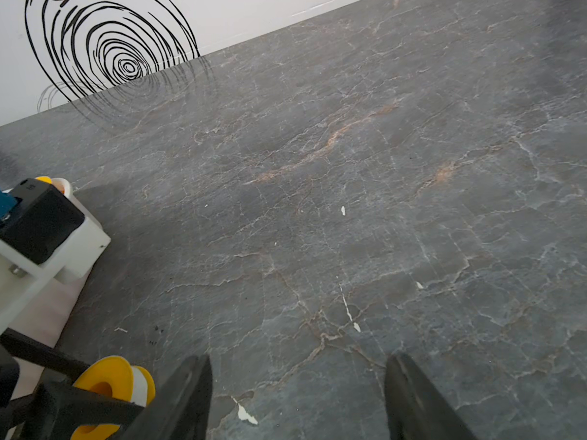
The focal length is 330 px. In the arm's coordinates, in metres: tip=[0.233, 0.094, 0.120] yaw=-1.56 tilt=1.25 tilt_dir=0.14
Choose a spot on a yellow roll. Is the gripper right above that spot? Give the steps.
Yellow roll: pixel (122, 381)
Going straight down, the gripper lands at: (373, 439)
Gap right in the image ≈ -0.155 m
Gap up in the image ≈ 0.031 m
Image right, in the arm's axes = (cos(yaw), sin(yaw)) = (cos(-1.56), sin(-1.56)) = (0.011, -1.000)
Image up, in the arm's axes = (-sin(yaw), cos(yaw)) = (1.000, 0.011)
Move = gap right × image right + gap up × image up = -0.155 × (0.011, -1.000) + 0.031 × (1.000, 0.011) = (0.029, 0.155) m
Goal = tip + move = (0.233, 0.094) + (0.029, 0.155) = (0.262, 0.249) m
Length of the move = √(0.029² + 0.155²) = 0.158 m
Lined up (within 0.02 m)? 0.158 ≥ 0.02, so no
